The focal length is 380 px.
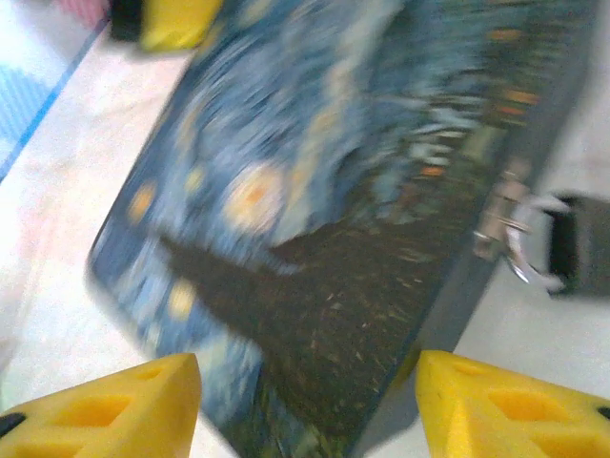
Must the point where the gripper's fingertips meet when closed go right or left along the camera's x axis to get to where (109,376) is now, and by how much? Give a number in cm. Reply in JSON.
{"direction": "left", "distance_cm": 4.1}

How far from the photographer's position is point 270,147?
116 millimetres

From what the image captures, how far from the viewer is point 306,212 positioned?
100 millimetres

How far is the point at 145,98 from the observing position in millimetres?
312

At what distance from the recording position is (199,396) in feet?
0.312

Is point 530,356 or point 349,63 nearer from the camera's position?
point 349,63

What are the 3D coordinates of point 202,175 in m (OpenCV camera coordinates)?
(-0.034, -0.019, 0.128)

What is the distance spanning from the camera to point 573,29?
0.080 meters

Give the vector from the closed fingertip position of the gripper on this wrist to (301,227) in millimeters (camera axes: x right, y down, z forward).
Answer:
(-1, -36, 7)

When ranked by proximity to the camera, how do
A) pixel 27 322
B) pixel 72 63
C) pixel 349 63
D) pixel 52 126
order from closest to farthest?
pixel 349 63 < pixel 27 322 < pixel 52 126 < pixel 72 63

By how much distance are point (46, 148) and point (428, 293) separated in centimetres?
44.6

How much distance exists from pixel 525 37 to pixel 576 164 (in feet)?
0.244

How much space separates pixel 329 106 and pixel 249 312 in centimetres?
6.2

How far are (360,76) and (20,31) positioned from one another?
0.481 metres

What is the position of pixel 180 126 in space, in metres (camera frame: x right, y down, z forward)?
(-0.046, -0.040, 0.143)

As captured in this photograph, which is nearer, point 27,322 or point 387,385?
point 387,385

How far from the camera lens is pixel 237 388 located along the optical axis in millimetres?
97

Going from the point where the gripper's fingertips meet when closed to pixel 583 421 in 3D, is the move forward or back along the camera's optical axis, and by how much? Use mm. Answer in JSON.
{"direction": "back", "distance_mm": 34}

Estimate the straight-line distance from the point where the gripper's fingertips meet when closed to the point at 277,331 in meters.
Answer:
0.012

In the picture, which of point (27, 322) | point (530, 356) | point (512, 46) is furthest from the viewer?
point (27, 322)

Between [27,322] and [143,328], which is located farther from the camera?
[27,322]

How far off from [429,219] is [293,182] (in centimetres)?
4.0

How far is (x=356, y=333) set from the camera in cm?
8.4

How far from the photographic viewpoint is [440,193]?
0.085 metres

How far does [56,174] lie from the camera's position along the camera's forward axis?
364 millimetres

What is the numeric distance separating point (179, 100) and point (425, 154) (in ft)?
0.337

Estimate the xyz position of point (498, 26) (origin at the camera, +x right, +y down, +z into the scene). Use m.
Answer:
(0.047, -0.048, 0.088)
